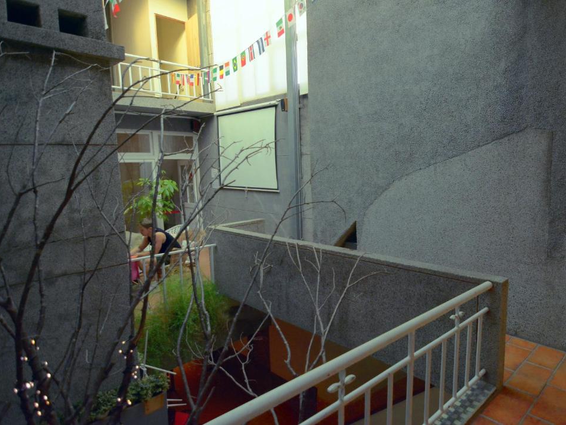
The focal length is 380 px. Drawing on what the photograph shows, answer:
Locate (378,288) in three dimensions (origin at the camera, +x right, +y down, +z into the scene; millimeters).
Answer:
(956, 762, 3876)

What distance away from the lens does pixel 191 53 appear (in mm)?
10203

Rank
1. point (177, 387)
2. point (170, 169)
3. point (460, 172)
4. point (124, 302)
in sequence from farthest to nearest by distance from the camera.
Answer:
point (170, 169) > point (177, 387) > point (460, 172) > point (124, 302)

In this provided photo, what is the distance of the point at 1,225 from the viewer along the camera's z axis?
2.74 meters

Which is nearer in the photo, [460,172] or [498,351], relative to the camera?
[498,351]

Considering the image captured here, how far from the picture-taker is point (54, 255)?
299 centimetres

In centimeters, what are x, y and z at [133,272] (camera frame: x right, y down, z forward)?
(-200, 80, 514)

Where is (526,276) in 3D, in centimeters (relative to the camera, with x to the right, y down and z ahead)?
(243, 64, 386)

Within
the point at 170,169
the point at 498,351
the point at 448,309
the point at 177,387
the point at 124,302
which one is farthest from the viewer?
the point at 170,169

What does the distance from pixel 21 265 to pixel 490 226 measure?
4330 mm

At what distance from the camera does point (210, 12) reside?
377 inches

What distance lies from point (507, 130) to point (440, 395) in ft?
9.23

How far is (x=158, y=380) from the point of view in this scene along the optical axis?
142 inches

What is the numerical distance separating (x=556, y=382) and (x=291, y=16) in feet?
17.2

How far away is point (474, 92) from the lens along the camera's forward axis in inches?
163

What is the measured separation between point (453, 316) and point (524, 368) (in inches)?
57.7

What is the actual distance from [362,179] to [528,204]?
83.2 inches

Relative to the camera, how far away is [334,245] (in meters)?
5.95

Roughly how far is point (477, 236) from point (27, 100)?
4363 mm

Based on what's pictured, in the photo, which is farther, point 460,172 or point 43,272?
point 460,172

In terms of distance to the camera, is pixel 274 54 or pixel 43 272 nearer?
pixel 43 272

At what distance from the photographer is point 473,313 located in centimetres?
304

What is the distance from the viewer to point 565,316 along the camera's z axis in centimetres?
363
